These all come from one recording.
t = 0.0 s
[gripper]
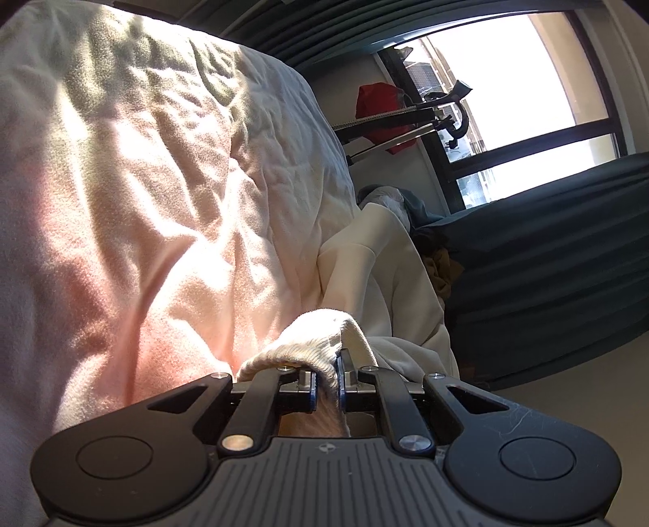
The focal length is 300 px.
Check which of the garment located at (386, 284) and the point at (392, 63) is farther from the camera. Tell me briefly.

The farther one is the point at (392, 63).

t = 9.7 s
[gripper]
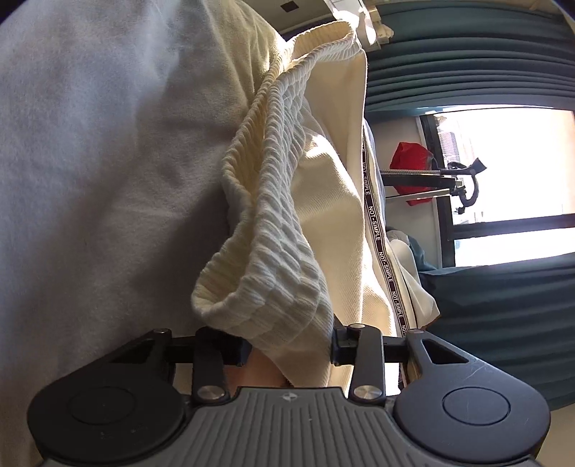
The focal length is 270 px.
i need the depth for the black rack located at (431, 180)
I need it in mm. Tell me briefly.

842mm or so.

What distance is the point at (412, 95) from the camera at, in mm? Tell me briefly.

Its depth is about 1302mm.

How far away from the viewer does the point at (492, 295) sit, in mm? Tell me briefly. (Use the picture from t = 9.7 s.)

Somewhere near 1329mm.

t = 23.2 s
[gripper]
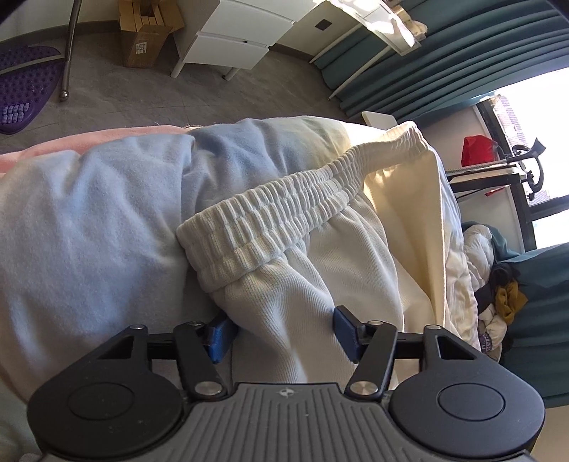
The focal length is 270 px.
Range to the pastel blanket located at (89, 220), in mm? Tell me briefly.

103mm from the camera.

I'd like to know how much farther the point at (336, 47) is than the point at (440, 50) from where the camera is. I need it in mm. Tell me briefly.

By about 390mm.

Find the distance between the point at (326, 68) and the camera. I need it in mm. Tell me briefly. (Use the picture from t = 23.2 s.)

Looks like 1654mm.

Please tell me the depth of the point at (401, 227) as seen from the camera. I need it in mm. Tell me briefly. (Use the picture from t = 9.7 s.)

Estimated at 1608mm.

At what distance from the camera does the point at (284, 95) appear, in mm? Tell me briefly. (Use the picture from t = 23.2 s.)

1372mm.

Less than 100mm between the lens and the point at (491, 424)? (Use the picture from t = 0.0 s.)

yes

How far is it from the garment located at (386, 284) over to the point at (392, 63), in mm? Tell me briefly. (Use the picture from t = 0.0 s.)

It's about 1484mm.

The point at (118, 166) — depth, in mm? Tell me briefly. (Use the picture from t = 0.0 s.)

Maybe 138mm.

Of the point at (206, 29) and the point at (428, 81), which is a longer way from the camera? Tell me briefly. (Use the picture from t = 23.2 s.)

The point at (428, 81) is deeper.

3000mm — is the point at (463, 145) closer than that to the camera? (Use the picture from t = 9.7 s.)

yes

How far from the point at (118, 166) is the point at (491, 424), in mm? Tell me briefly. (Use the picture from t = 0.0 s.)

~209mm

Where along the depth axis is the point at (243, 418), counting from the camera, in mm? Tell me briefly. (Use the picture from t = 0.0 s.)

Maybe 71mm.

